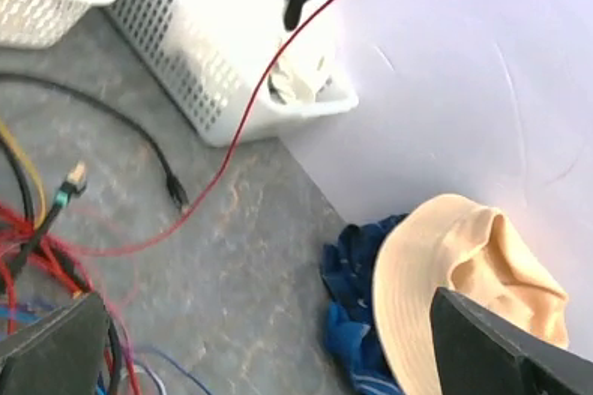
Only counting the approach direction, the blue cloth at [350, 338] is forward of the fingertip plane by 19.5 cm.
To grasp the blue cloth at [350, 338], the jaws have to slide right.
